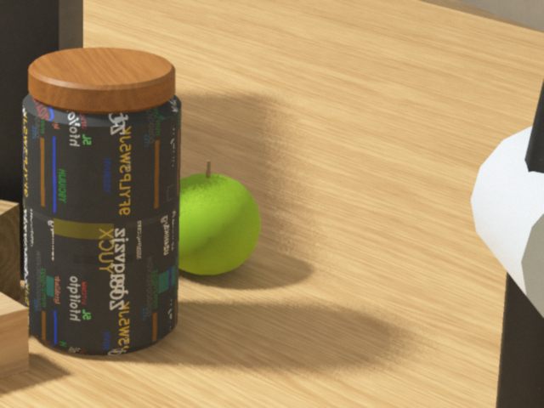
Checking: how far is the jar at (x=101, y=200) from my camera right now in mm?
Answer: 949 millimeters
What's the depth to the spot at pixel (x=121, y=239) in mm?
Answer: 958 millimeters
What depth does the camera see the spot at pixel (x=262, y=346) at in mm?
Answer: 1002 millimeters
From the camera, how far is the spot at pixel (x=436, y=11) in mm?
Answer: 1714 millimeters
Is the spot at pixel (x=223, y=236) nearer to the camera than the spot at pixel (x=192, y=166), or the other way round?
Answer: the spot at pixel (x=223, y=236)
